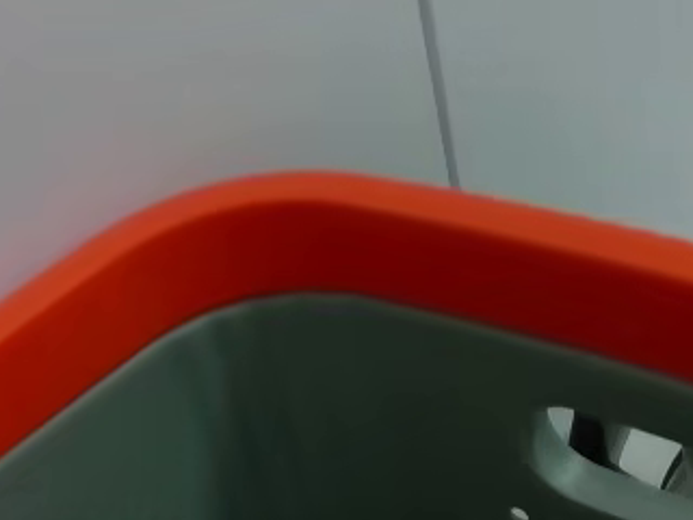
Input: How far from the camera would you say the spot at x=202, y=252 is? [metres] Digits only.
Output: 0.247
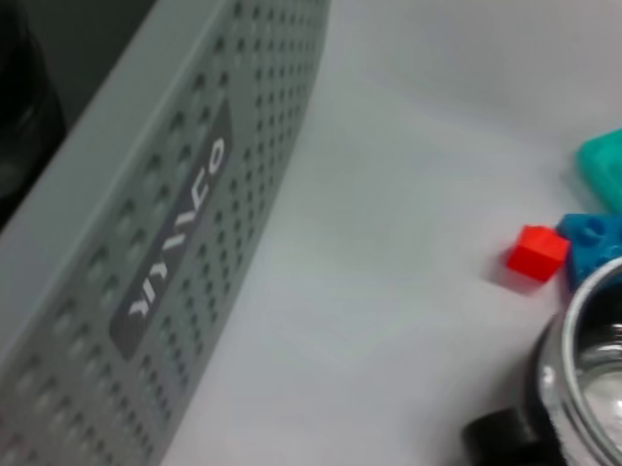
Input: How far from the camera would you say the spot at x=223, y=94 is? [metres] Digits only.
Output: 0.168
